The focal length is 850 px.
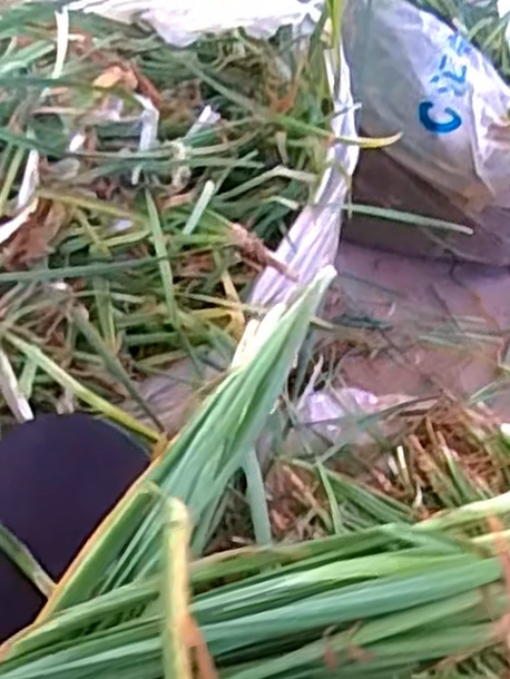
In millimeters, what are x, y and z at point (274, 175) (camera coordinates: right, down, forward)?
(17, -138, 730)

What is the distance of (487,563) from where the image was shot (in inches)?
9.88

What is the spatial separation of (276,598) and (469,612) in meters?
0.062

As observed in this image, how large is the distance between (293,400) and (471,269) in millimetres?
422

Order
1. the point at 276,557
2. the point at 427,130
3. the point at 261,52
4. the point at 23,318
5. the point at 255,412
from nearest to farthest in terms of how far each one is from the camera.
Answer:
the point at 276,557, the point at 255,412, the point at 23,318, the point at 261,52, the point at 427,130

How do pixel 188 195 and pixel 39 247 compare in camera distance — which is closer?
pixel 39 247

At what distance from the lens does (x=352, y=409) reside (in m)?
0.987

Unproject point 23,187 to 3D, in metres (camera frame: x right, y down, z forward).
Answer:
(-0.162, -0.105, 0.611)

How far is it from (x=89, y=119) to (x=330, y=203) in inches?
8.24

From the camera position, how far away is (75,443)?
779mm

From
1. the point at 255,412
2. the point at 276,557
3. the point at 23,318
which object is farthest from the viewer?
the point at 23,318

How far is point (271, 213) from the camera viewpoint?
723 millimetres

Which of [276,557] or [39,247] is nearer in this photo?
[276,557]

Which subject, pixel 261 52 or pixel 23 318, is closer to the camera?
pixel 23 318

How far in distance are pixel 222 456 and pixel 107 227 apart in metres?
0.360

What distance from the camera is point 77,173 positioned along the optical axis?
646 mm

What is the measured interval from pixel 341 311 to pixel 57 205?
0.601m

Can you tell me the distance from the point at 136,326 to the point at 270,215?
170 millimetres

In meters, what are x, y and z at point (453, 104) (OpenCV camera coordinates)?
(0.219, -0.257, 0.946)

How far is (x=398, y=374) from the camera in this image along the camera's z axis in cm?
109.5

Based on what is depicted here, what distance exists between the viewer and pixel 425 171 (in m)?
1.037

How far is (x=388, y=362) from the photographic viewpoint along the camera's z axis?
43.43 inches

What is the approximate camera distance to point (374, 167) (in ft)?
3.475
